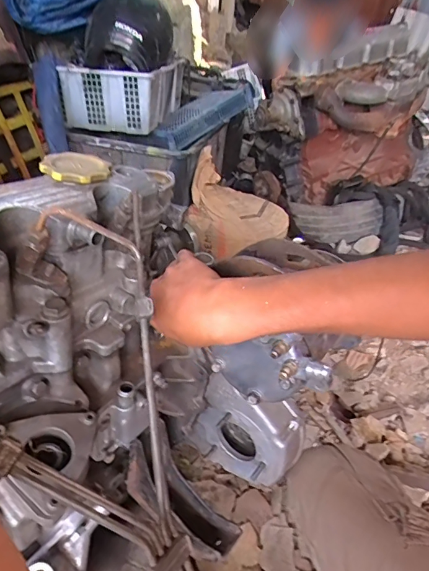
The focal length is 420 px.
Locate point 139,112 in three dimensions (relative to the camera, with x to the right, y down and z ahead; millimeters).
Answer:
(-208, -483, 1158)

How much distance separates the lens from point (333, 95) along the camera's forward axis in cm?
126.8

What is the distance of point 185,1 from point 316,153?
1.651 meters

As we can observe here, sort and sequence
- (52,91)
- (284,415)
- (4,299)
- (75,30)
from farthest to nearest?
(75,30) > (52,91) > (284,415) > (4,299)

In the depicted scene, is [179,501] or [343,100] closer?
[179,501]

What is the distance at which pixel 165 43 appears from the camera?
1.216 metres

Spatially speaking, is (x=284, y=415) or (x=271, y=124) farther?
(x=271, y=124)

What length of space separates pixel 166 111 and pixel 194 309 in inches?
47.15

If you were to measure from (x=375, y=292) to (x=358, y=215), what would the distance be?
1.211m

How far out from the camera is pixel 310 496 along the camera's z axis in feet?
1.884

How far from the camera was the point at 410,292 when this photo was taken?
31.8 centimetres

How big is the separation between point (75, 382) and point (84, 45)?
3.803 ft

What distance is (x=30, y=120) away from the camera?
4.018 ft

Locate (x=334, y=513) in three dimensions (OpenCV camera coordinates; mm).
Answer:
(158, 301, 548)

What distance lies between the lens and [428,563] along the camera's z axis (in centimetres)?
49.2

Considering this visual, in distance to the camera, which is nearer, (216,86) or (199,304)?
(199,304)

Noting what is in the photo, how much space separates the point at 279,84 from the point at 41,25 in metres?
0.709

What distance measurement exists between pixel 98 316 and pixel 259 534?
0.557 meters

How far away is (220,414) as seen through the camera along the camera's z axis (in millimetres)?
602

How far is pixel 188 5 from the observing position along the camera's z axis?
2467 mm

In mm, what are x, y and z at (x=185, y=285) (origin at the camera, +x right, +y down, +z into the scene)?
(-27, 0, 385)

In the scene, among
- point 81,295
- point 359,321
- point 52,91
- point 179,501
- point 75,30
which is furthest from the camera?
point 75,30

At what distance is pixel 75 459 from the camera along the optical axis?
15.95 inches
